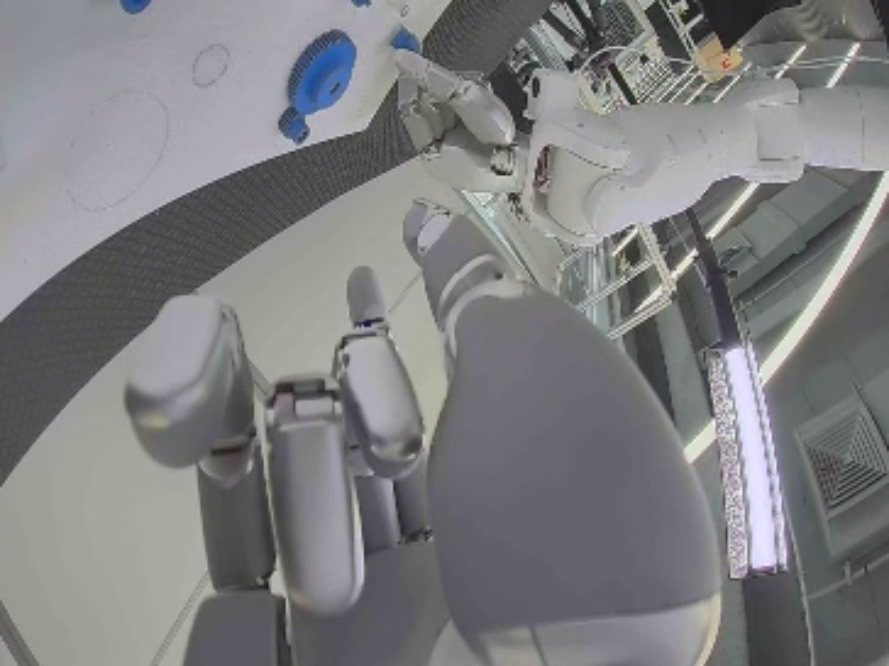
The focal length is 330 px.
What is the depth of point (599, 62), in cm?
65.3
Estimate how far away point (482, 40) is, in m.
0.449
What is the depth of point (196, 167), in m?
0.181
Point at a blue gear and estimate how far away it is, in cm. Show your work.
Pixel: (321, 76)
Endpoints: (302, 113), (342, 32)
Size in pixels = √((342 - 302)² + (113 - 32)²) = 90 px
True size ≈ 6.0 cm
Depth = focal length × true size / size in pixels = 330 × 6.0 / 90 = 22.0 cm
